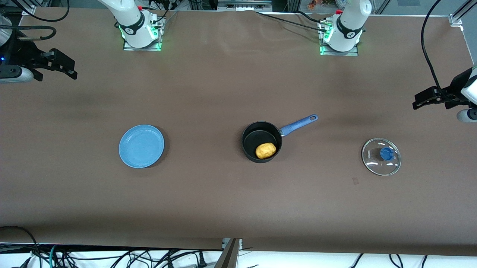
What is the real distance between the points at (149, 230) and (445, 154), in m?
1.317
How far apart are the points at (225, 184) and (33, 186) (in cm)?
82.1
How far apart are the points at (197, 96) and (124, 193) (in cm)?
53.7
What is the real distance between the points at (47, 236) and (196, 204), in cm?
60.1
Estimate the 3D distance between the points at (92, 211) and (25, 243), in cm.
27.4
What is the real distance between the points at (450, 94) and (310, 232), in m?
0.667
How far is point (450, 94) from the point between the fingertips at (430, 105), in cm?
11.1
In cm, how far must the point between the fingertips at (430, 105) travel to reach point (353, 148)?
42.7
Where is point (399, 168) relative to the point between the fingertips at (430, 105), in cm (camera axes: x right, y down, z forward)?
15.4, 23.0, 36.7
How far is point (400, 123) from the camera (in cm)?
112.5
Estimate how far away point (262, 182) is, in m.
1.039
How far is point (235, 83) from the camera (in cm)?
119.5
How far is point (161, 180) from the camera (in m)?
1.041
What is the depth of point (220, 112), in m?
1.144
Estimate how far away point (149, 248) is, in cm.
95.7
